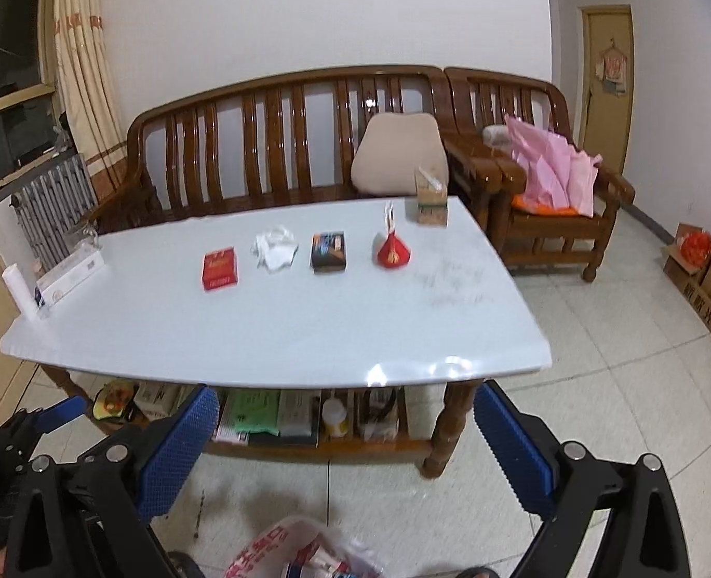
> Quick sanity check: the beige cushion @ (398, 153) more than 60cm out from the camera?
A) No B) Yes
B
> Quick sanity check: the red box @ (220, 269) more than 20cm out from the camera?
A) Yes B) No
A
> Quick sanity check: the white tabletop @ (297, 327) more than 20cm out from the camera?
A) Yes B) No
A
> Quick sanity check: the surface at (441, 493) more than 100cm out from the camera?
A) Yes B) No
B
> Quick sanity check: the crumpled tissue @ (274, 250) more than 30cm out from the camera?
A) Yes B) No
A
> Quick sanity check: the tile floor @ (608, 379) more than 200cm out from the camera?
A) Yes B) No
B
